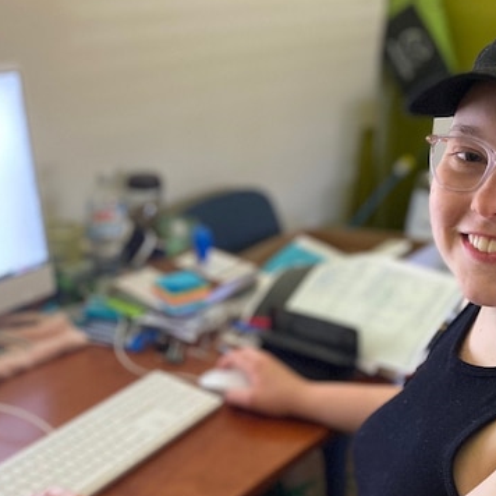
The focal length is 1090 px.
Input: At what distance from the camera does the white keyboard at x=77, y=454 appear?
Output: Close to 125.6cm.
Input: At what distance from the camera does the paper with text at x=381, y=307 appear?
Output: Close to 155.7cm.
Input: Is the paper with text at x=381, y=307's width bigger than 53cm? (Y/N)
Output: N
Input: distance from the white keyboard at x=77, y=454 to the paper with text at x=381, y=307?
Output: Around 52.8cm, point to point.
